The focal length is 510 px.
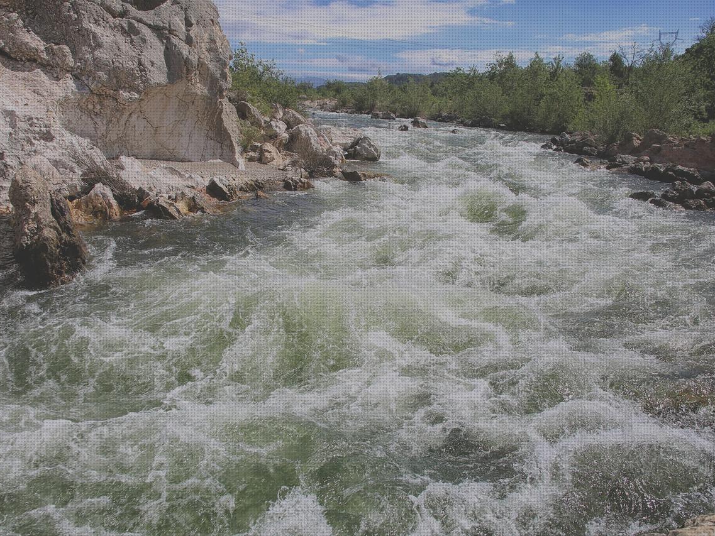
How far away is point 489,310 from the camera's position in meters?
7.61

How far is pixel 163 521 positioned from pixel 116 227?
868 cm

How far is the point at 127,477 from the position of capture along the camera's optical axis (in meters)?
4.22

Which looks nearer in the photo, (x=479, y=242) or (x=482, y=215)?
(x=479, y=242)

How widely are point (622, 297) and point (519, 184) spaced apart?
1017 cm

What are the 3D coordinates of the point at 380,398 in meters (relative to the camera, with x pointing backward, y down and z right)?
(-5.48, 1.41, 0.24)

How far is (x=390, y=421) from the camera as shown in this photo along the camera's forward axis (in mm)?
5137

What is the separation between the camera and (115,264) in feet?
29.5

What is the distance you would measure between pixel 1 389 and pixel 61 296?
247 centimetres

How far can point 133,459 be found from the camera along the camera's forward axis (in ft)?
14.5

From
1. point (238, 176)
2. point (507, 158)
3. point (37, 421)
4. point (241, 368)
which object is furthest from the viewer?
point (507, 158)

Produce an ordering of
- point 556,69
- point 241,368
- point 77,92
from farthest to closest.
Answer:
point 556,69 → point 77,92 → point 241,368

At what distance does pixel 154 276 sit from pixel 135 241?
2211mm

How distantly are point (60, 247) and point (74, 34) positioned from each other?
7.33m

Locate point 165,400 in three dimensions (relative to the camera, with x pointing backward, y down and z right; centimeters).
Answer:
(-533, 141, -204)

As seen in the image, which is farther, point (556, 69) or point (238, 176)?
point (556, 69)

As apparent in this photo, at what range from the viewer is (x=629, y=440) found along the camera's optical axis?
4875 millimetres

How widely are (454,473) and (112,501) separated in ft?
9.28

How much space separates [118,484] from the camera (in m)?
4.14

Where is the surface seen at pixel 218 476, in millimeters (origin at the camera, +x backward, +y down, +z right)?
(-4293, 1778, -1184)

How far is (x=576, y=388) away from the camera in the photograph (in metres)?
5.68

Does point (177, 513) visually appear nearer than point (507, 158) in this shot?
Yes

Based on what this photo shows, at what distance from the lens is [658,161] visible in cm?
2090
